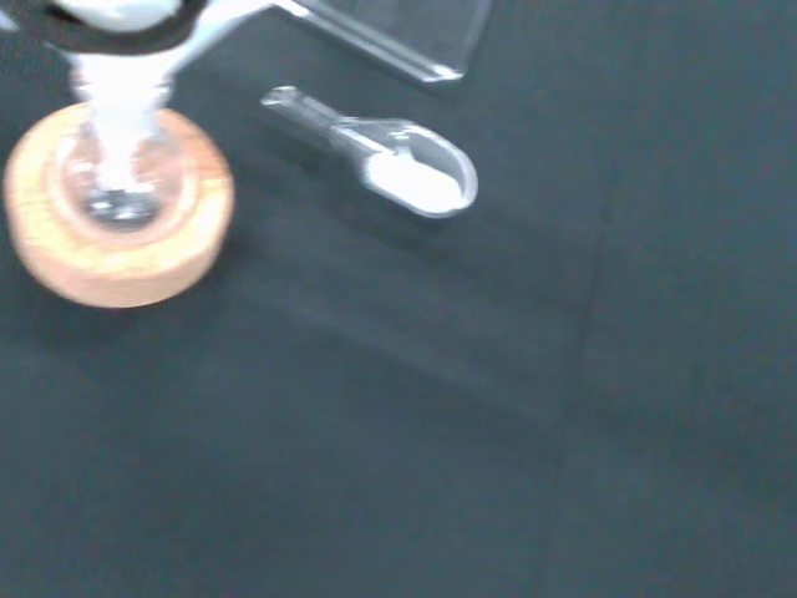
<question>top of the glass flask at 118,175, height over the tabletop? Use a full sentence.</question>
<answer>The top of the glass flask at 118,175 is 0.101 m above the tabletop.</answer>
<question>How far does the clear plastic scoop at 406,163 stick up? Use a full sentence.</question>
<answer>In this pose, the height of the clear plastic scoop at 406,163 is 0.024 m.</answer>
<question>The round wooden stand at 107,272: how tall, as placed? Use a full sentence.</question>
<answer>In this pose, the height of the round wooden stand at 107,272 is 0.032 m.</answer>
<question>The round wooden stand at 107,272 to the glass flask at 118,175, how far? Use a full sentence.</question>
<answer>The distance separating the round wooden stand at 107,272 and the glass flask at 118,175 is roughly 0.036 m.</answer>
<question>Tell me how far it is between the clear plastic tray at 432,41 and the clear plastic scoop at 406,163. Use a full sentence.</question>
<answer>distance from the clear plastic tray at 432,41 to the clear plastic scoop at 406,163 is roughly 0.092 m</answer>
